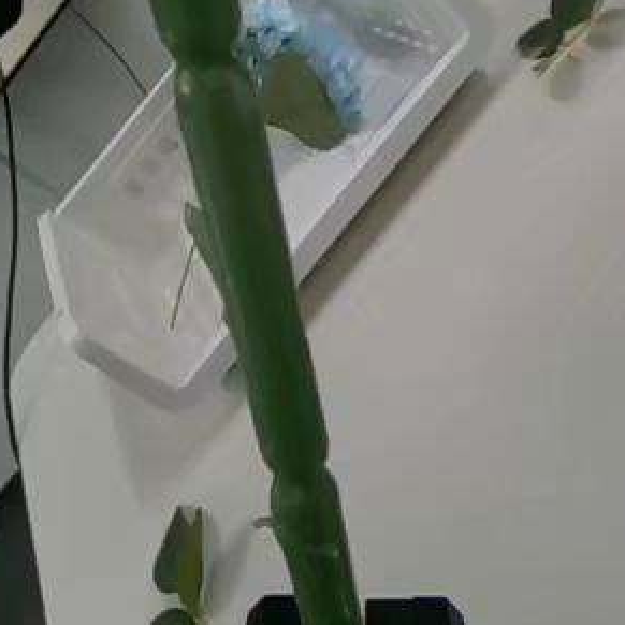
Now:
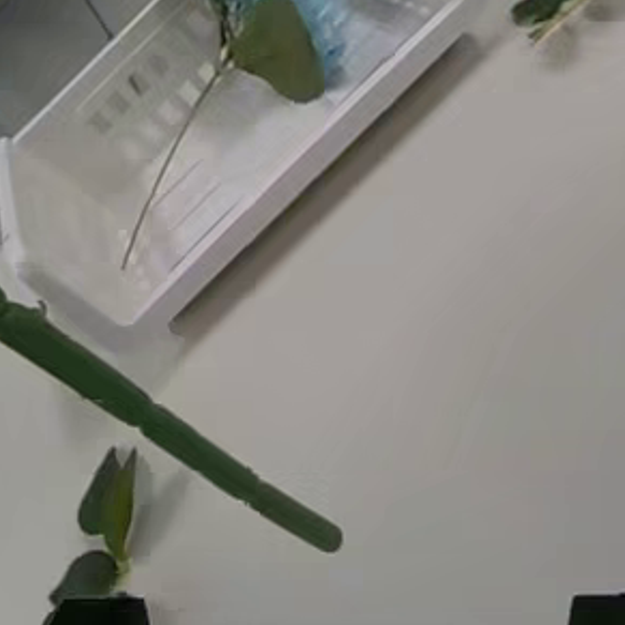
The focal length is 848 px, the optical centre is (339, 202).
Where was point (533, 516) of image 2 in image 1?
[579, 551]
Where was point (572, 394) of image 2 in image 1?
[606, 428]
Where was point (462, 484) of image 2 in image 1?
[510, 523]
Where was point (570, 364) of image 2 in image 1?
[602, 398]
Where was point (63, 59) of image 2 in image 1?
[95, 108]
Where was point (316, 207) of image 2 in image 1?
[349, 253]
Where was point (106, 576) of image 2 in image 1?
out of view
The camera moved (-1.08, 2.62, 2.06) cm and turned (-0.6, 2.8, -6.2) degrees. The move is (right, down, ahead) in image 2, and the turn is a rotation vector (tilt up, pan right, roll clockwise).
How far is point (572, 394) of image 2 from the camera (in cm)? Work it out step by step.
Same point in image 1: (606, 428)
Lens distortion: small
Without the rotation = (606, 428) rotated by (0.6, -2.8, 6.2) degrees = (536, 440)
Parallax in y = 440 - 394 = 46 px
Pixels from centre = 440 - 202 = 238 px
Depth = (focal length × move down - pixels from centre × move ahead) / parallax = (848 × 2.62 - 238 × 2.06) / 46 = (2221.76 - 490.28) / 46 = 1731.48 / 46 = 37.6 cm
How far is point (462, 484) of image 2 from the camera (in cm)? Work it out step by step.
Same point in image 1: (510, 523)
Lens distortion: small
Without the rotation = (510, 523) rotated by (0.6, -2.8, 6.2) degrees = (432, 525)
Parallax in y = 525 - 484 = 41 px
Pixels from centre = 525 - 202 = 323 px
Depth = (focal length × move down - pixels from centre × move ahead) / parallax = (848 × 2.62 - 323 × 2.06) / 41 = (2221.76 - 665.38) / 41 = 1556.38 / 41 = 38.0 cm
